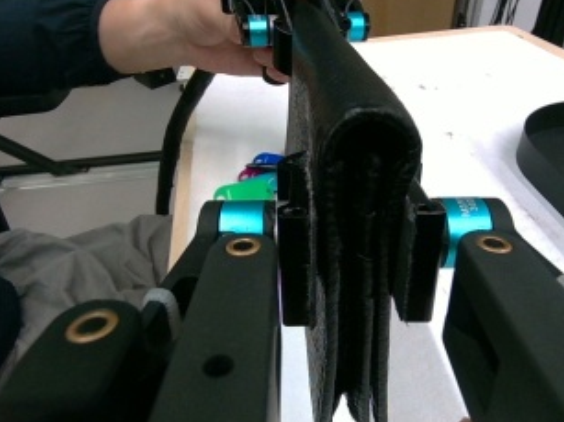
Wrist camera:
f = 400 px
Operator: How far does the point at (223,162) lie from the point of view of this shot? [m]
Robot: 0.384 metres
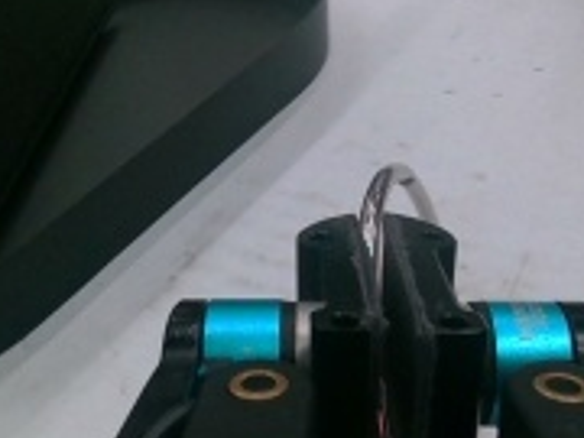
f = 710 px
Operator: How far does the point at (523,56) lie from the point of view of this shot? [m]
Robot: 0.311 metres
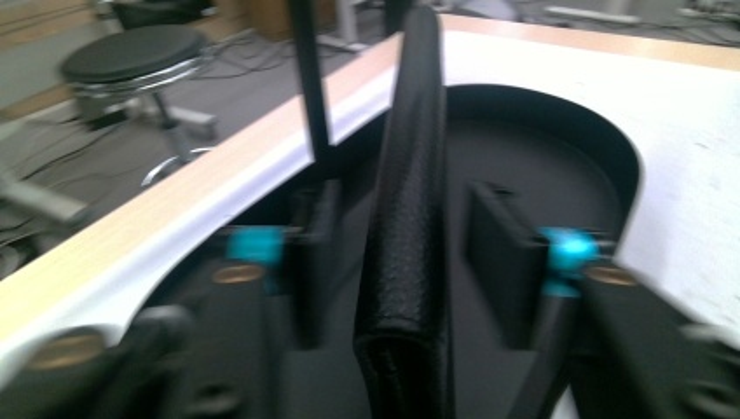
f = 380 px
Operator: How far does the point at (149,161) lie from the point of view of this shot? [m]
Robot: 1.411 metres
